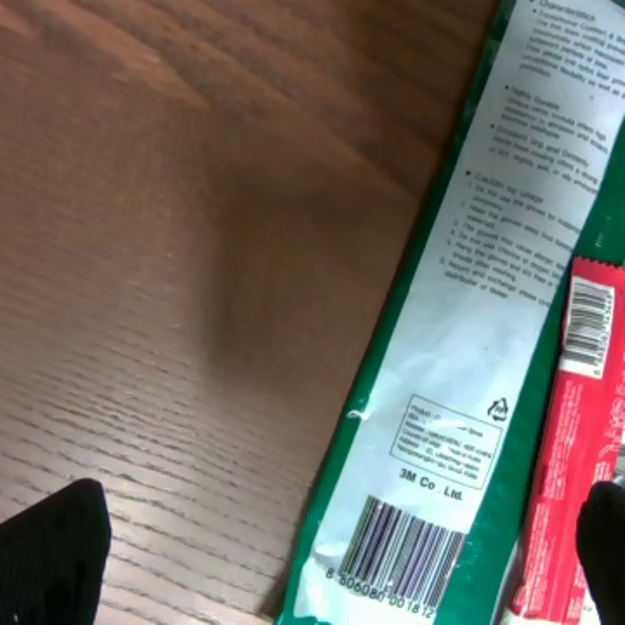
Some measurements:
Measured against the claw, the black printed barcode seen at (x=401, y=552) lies right.
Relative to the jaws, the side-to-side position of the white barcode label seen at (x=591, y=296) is 0.09 metres to the right.
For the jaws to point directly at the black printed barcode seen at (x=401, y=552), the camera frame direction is down.
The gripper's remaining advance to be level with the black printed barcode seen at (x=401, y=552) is 0.06 metres.
